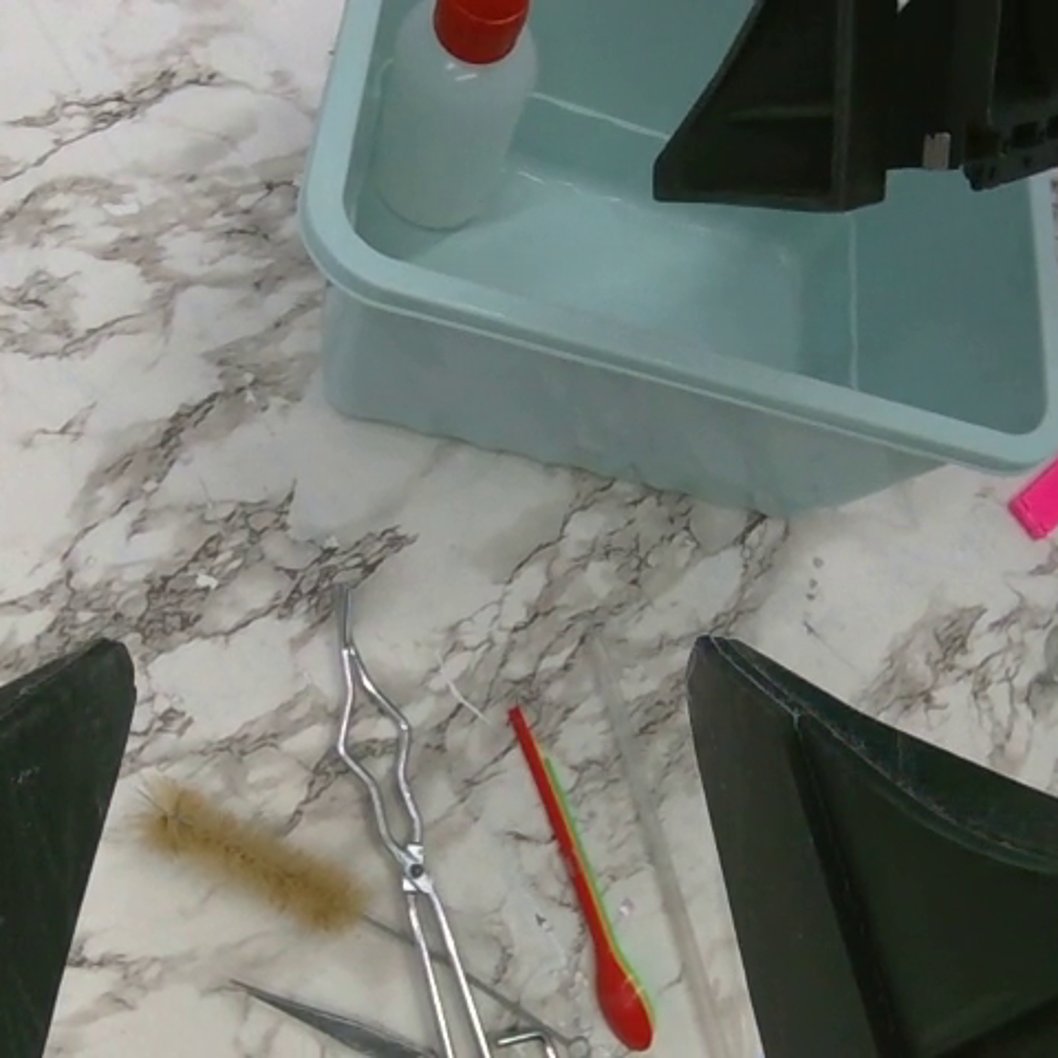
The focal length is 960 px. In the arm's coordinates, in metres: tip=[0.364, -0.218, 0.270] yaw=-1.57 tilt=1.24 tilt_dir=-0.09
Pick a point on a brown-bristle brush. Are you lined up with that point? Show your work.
Brown-bristle brush: pixel (195, 832)
Where the gripper would land if lowered straight down: (274, 804)
Offset right in the image ≈ -0.029 m
Offset up in the image ≈ -0.011 m
Image right, in the arm's axes = (cos(yaw), sin(yaw)) = (cos(-1.57), sin(-1.57)) = (0.001, -1.000)
Image up, in the arm's axes = (-sin(yaw), cos(yaw)) = (1.000, 0.001)
Move = offset right × image right + offset up × image up = -0.029 × (0.001, -1.000) + (-0.011) × (1.000, 0.001) = (-0.011, 0.029) m
Target = tip + move = (0.364, -0.218) + (-0.011, 0.029) = (0.353, -0.189) m
Distance to move = √((-0.011)² + 0.029²) = 0.031 m
Lined up (within 0.02 m)? 0.031 ≥ 0.02, so no
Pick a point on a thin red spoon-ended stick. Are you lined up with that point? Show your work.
Thin red spoon-ended stick: pixel (618, 990)
Where the gripper would land if lowered straight down: (274, 804)
Offset right in the image ≈ 0.142 m
Offset up in the image ≈ -0.071 m
Image right, in the arm's axes = (cos(yaw), sin(yaw)) = (cos(-1.57), sin(-1.57)) = (0.001, -1.000)
Image up, in the arm's axes = (-sin(yaw), cos(yaw)) = (1.000, 0.001)
Move = offset right × image right + offset up × image up = 0.142 × (0.001, -1.000) + (-0.071) × (1.000, 0.001) = (-0.071, -0.142) m
Target = tip + move = (0.364, -0.218) + (-0.071, -0.142) = (0.293, -0.360) m
Distance to move = √((-0.071)² + (-0.142)²) = 0.159 m
Lined up (within 0.02 m)? 0.159 ≥ 0.02, so no
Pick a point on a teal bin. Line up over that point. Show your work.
Teal bin: pixel (629, 340)
Where the gripper would land if lowered straight down: (274, 804)
Offset right in the image ≈ 0.094 m
Offset up in the image ≈ 0.135 m
Image right, in the arm's axes = (cos(yaw), sin(yaw)) = (cos(-1.57), sin(-1.57)) = (0.001, -1.000)
Image up, in the arm's axes = (-sin(yaw), cos(yaw)) = (1.000, 0.001)
Move = offset right × image right + offset up × image up = 0.094 × (0.001, -1.000) + 0.135 × (1.000, 0.001) = (0.135, -0.094) m
Target = tip + move = (0.364, -0.218) + (0.135, -0.094) = (0.499, -0.312) m
Distance to move = √(0.135² + (-0.094)²) = 0.165 m
Lined up before moving (within 0.02 m)? 0.165 ≥ 0.02, so no
